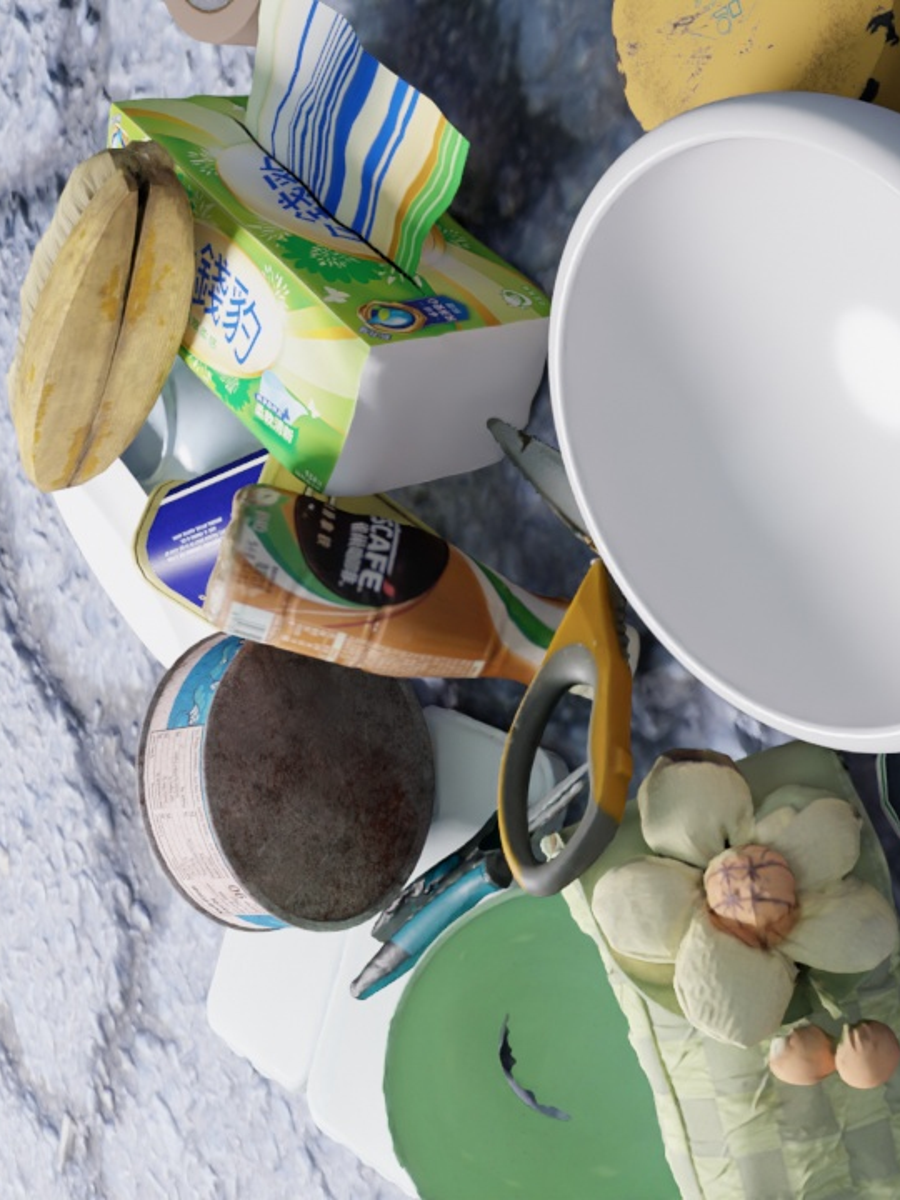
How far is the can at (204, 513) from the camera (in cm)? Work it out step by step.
Edge pixels: (149, 584), (382, 497)
True span across the line of sight: about 11.0 cm
Span in the image = sqrt((382 - 149)^2 + (584 - 497)^2) = 249 px
Focal length: about 1530 px
Distance from the camera = focal length * true span / span in the image = 1530 * 11.0 / 249 = 67.6 cm
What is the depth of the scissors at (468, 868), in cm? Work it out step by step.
Edge pixels: (351, 984), (586, 788)
True span across the line of sight: about 12.7 cm
Span in the image = sqrt((586 - 351)^2 + (984 - 788)^2) = 306 px
Distance from the camera = focal length * true span / span in the image = 1530 * 12.7 / 306 = 63.5 cm
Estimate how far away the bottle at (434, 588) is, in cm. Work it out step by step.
Edge pixels: (217, 555), (624, 652)
True span across the line of sight: about 16.2 cm
Span in the image = sqrt((624 - 217)^2 + (652 - 555)^2) = 418 px
Distance from the camera = focal length * true span / span in the image = 1530 * 16.2 / 418 = 59.3 cm
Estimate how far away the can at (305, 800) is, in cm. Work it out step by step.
Edge pixels: (138, 777), (436, 777)
True span across the line of sight: about 12.4 cm
Span in the image = 436 - 138 = 298 px
Distance from the camera = focal length * true span / span in the image = 1530 * 12.4 / 298 = 63.7 cm
